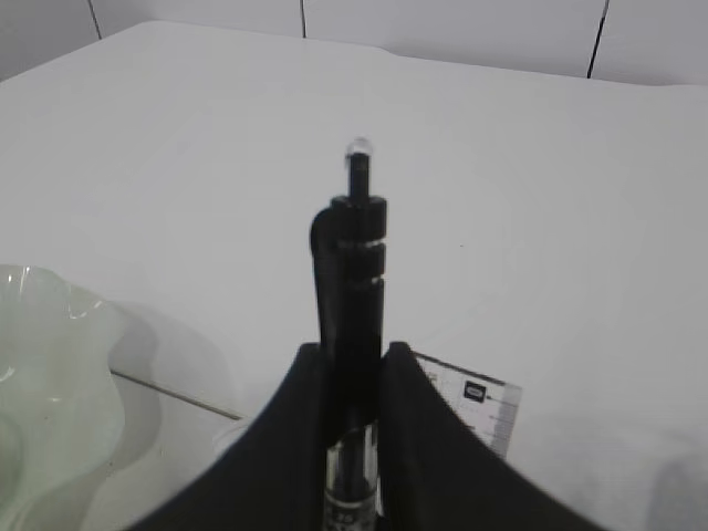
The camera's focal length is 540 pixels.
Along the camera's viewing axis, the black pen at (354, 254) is 106 mm out.
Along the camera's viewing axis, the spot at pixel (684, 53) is 622 mm out.
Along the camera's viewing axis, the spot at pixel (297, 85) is 672 mm out.
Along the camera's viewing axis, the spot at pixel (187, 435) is 294 mm out.
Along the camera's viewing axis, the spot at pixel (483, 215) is 447 mm out.
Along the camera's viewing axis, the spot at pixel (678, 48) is 621 mm out.
